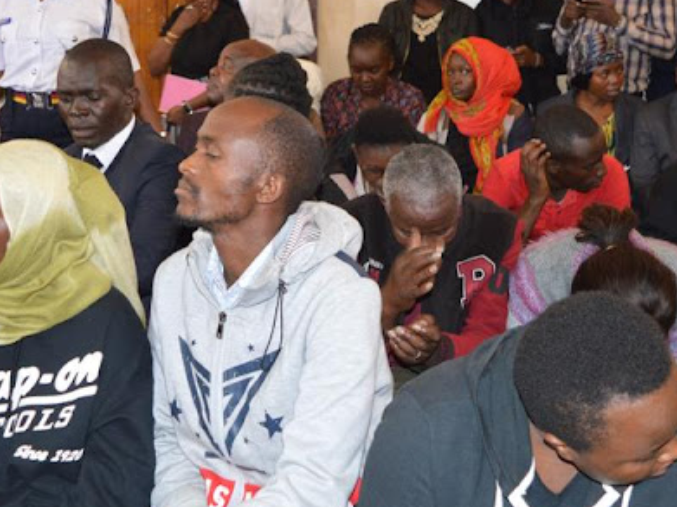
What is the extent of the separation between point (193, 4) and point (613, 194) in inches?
91.6

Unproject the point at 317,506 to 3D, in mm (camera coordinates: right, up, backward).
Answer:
(-34, -415, -1859)

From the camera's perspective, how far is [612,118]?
4817 mm

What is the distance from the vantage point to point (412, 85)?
5.28 metres

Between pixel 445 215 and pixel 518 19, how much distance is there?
3.10 m

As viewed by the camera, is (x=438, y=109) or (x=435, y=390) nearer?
(x=435, y=390)

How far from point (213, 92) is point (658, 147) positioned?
1.84 m

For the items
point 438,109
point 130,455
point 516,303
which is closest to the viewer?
point 130,455

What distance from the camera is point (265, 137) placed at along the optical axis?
2.03 meters

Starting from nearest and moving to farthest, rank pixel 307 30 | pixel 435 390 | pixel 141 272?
1. pixel 435 390
2. pixel 141 272
3. pixel 307 30

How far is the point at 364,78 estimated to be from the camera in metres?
4.61

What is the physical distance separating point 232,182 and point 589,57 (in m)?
3.37

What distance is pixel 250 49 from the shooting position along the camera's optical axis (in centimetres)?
397

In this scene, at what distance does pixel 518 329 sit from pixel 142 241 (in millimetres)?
1582

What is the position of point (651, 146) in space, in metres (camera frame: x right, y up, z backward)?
(1.29, 0.44, -4.61)

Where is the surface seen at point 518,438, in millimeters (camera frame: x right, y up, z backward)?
(260, -267, -1634)

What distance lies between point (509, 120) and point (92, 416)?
9.58 ft

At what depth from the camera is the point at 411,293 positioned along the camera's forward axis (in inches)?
102

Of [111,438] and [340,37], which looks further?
[340,37]

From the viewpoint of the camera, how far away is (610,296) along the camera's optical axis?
1558 millimetres

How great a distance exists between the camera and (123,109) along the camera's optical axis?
129 inches

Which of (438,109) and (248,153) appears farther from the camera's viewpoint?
(438,109)

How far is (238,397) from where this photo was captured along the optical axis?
2.00 metres
